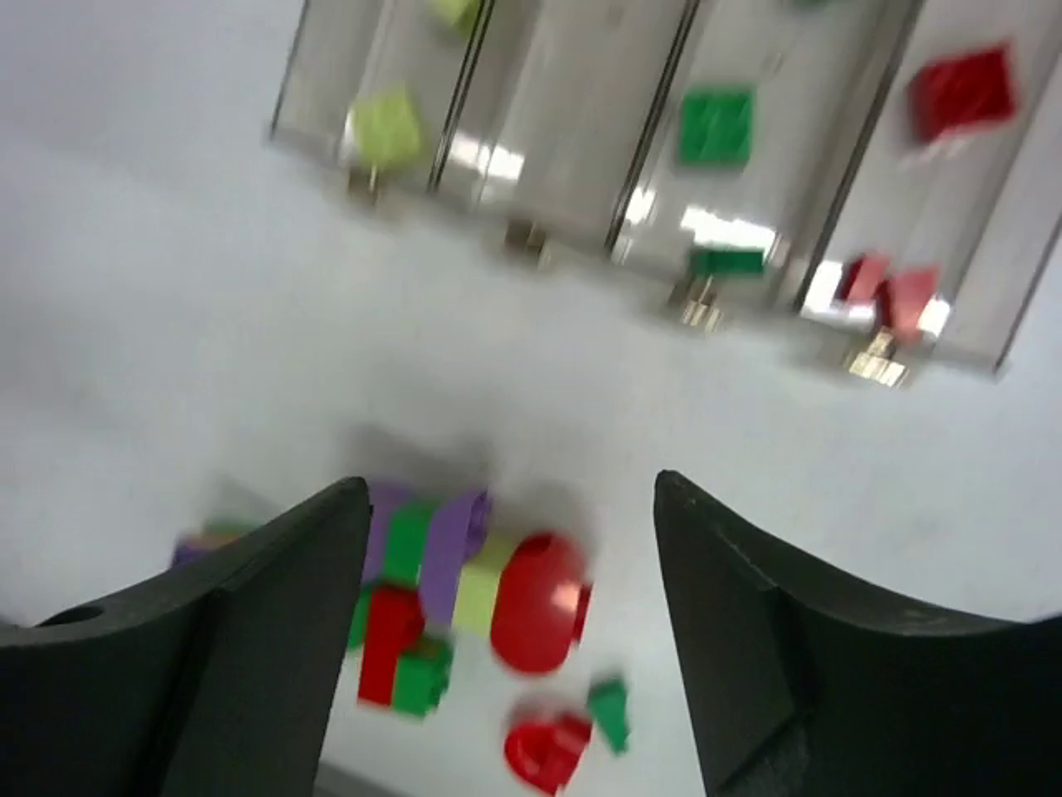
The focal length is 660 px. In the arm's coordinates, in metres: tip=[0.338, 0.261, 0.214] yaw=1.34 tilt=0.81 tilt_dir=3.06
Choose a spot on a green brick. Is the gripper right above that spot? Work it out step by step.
Green brick: pixel (706, 261)
Spot straight below the gripper: (585, 412)
Offset right in the picture ≈ 0.059 m
Offset up in the picture ≈ 0.072 m
Picture right, in the arm's axes = (cos(yaw), sin(yaw)) = (cos(1.34), sin(1.34)) = (0.229, 0.973)
Picture up, in the arm's axes = (-sin(yaw), cos(yaw)) = (-0.973, 0.229)
Move = offset right × picture right + offset up × picture up = 0.059 × (0.229, 0.973) + 0.072 × (-0.973, 0.229) = (-0.057, 0.074) m
Goal = tip + move = (0.338, 0.261) + (-0.057, 0.074) = (0.281, 0.335) m
Length of the move = √((-0.057)² + 0.074²) = 0.093 m
Lined up (within 0.02 m)? 0.093 ≥ 0.02, so no
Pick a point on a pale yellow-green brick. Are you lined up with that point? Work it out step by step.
Pale yellow-green brick: pixel (482, 573)
Spot straight below the gripper: (585, 412)
Offset right in the picture ≈ -0.046 m
Offset up in the picture ≈ -0.071 m
Picture right, in the arm's axes = (cos(yaw), sin(yaw)) = (cos(1.34), sin(1.34)) = (0.229, 0.973)
Picture up, in the arm's axes = (-sin(yaw), cos(yaw)) = (-0.973, 0.229)
Move = offset right × picture right + offset up × picture up = -0.046 × (0.229, 0.973) + (-0.071) × (-0.973, 0.229) = (0.059, -0.061) m
Goal = tip + move = (0.338, 0.261) + (0.059, -0.061) = (0.397, 0.200) m
Length of the move = √(0.059² + (-0.061)²) = 0.085 m
Lined up (within 0.02 m)? 0.085 ≥ 0.02, so no
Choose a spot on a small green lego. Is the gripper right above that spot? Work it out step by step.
Small green lego: pixel (717, 125)
Spot straight below the gripper: (585, 412)
Offset right in the picture ≈ 0.064 m
Offset up in the picture ≈ 0.131 m
Picture right, in the arm's axes = (cos(yaw), sin(yaw)) = (cos(1.34), sin(1.34)) = (0.229, 0.973)
Picture up, in the arm's axes = (-sin(yaw), cos(yaw)) = (-0.973, 0.229)
Move = offset right × picture right + offset up × picture up = 0.064 × (0.229, 0.973) + 0.131 × (-0.973, 0.229) = (-0.113, 0.092) m
Goal = tip + move = (0.338, 0.261) + (-0.113, 0.092) = (0.225, 0.353) m
Length of the move = √((-0.113)² + 0.092²) = 0.146 m
Lined up (within 0.02 m)? 0.146 ≥ 0.02, so no
